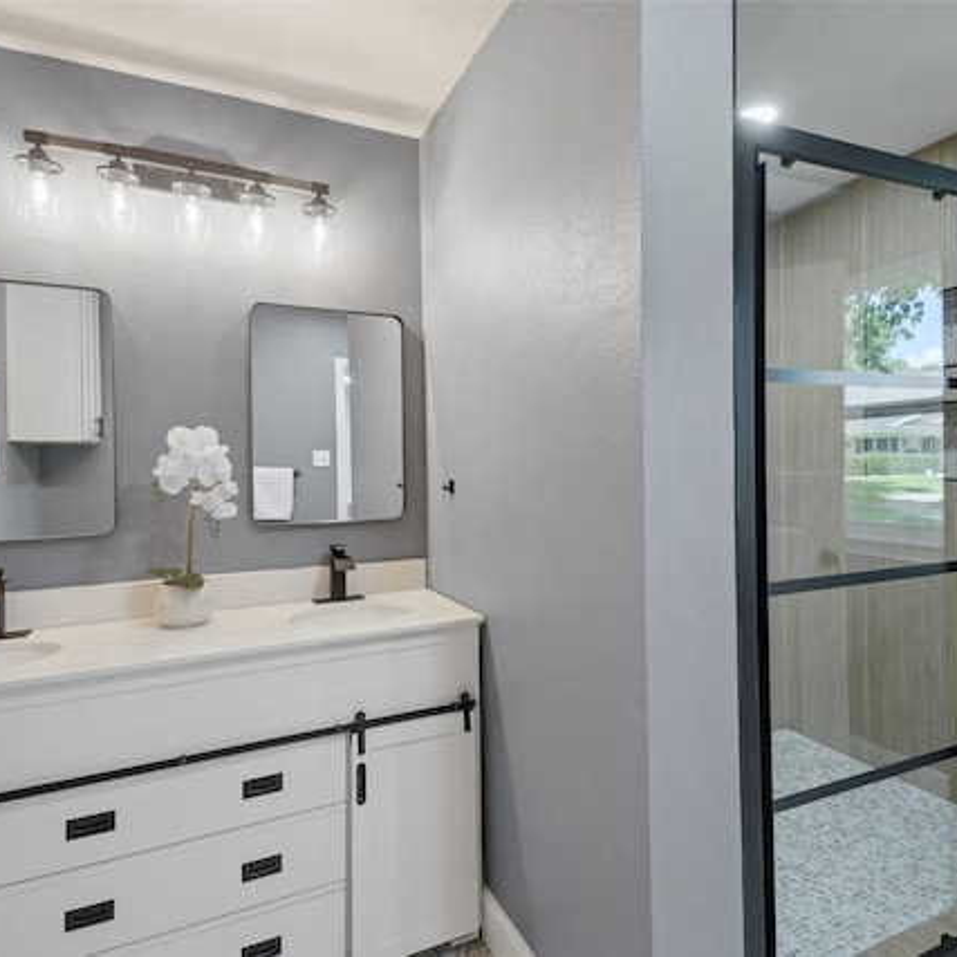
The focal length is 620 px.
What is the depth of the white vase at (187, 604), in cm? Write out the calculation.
Opposite edges: (155, 606), (212, 606)
True size ~ 16.1 cm
Apparent size = 212 - 155 = 57 px
Depth = focal length * true size / apparent size = 620 * 16.1 / 57 = 175.1 cm
